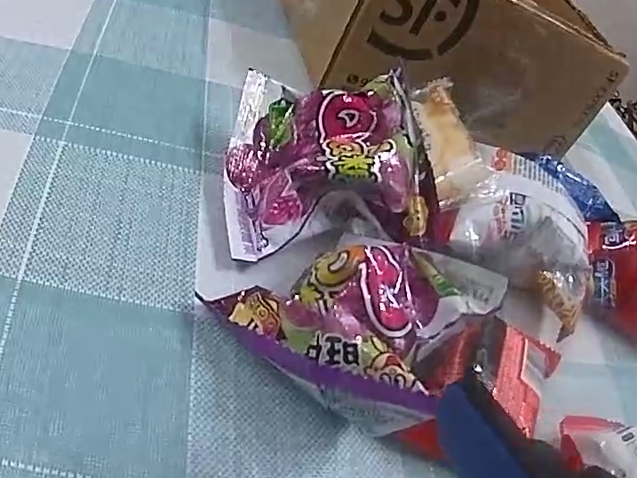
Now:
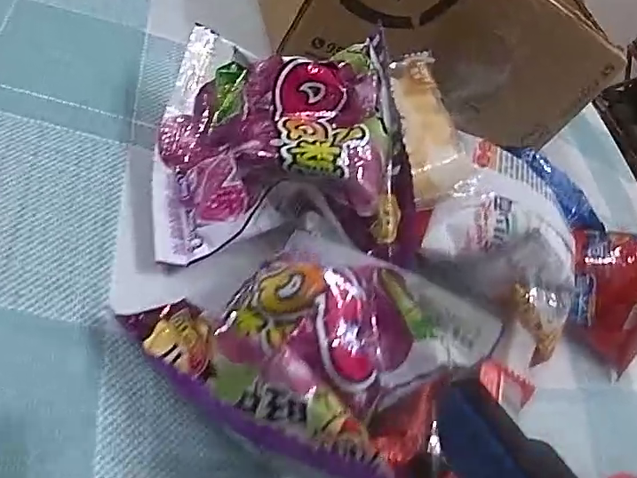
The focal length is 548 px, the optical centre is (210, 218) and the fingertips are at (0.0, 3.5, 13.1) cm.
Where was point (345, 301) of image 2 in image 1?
[382, 269]
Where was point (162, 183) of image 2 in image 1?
[232, 199]
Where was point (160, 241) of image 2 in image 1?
[233, 244]
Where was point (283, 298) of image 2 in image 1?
[334, 271]
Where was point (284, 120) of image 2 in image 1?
[327, 142]
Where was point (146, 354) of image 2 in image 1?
[228, 329]
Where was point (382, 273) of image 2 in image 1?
[413, 253]
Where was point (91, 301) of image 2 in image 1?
[181, 292]
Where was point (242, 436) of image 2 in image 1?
[309, 384]
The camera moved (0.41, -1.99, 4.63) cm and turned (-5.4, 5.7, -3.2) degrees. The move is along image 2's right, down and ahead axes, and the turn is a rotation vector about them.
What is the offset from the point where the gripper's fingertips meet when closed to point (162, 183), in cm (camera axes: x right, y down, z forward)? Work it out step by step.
In image 1: (232, 199)
Lens distortion: small
Corrected for the turn = (232, 199) rotated by (5.4, -5.7, 3.2) degrees = (180, 147)
Disparity in y = 147 - 183 = -36 px
Pixels from centre = 147 - 218 = -71 px
Depth = (focal length * move down - pixels from centre * move ahead) / disparity = (548 * (-1.99) - (-71) * 4.63) / (-36) = (-1090.52 - (-328.73)) / (-36) = -761.79 / (-36) = 21.2 cm
Right of the camera = (x - centre x) * depth / focal length = (162 - 210) * 21.2 / 548 = -1.9 cm
Down from the camera = (y - centre y) * depth / focal length = (183 - 218) * 21.2 / 548 = -1.4 cm
Offset = (right, down, depth) - fingertips = (-1.9, -1.4, 21.2) - (0.0, 3.5, 13.1) = (-1.9, -4.9, 8.1) cm
Between the fingers? no
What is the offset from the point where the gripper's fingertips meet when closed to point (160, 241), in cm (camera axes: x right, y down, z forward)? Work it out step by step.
In image 1: (233, 244)
Lens distortion: small
Corrected for the turn = (233, 244) rotated by (5.4, -5.7, 3.2) degrees = (178, 192)
Disparity in y = 192 - 241 = -49 px
Pixels from centre = 192 - 218 = -26 px
Depth = (focal length * move down - pixels from centre * move ahead) / disparity = (548 * (-1.99) - (-26) * 4.63) / (-49) = (-1090.52 - (-120.38)) / (-49) = -970.14 / (-49) = 19.8 cm
Right of the camera = (x - centre x) * depth / focal length = (160 - 210) * 19.8 / 548 = -1.8 cm
Down from the camera = (y - centre y) * depth / focal length = (241 - 218) * 19.8 / 548 = 0.8 cm
Offset = (right, down, depth) - fingertips = (-1.8, 0.8, 19.8) - (0.0, 3.5, 13.1) = (-1.8, -2.7, 6.7) cm
Between the fingers? no
